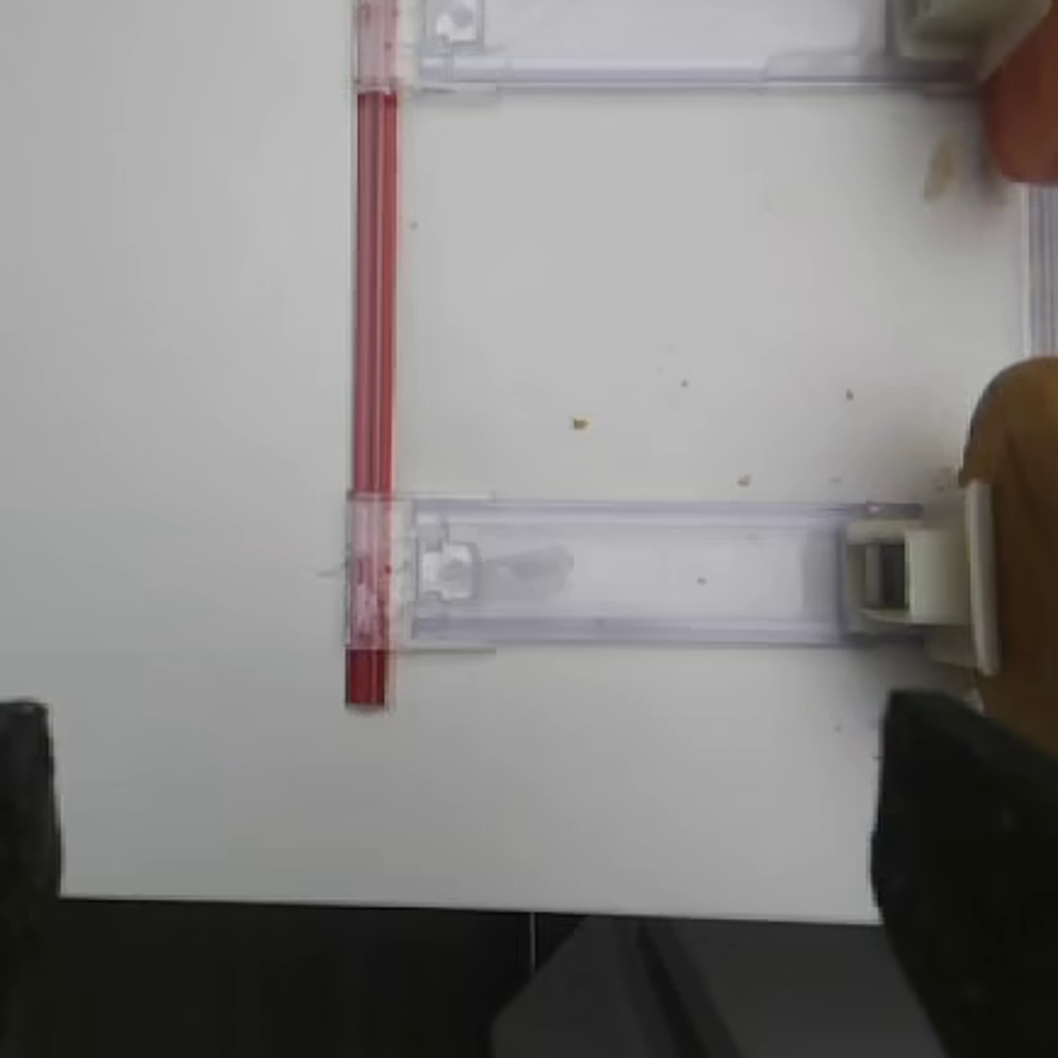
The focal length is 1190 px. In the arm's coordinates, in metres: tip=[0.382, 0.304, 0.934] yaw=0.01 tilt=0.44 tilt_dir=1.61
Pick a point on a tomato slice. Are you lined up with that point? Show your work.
Tomato slice: pixel (1054, 98)
Spot straight below the gripper: (469, 669)
Error right in the picture ≈ 0.120 m
Error up in the picture ≈ 0.120 m
Picture right, in the arm's axes = (cos(yaw), sin(yaw)) = (cos(0.01), sin(0.01)) = (1.000, 0.010)
Picture up, in the arm's axes = (-sin(yaw), cos(yaw)) = (-0.010, 1.000)
Move = error right · picture right + error up · picture up = 0.120 · (1.000, 0.010) + 0.120 · (-0.010, 1.000) = (0.119, 0.121) m
New position = tip + move = (0.382, 0.304) + (0.119, 0.121) = (0.501, 0.425) m
Distance to move = √(0.119² + 0.121²) = 0.170 m
Lined up (within 0.02 m)? 0.170 ≥ 0.02, so no
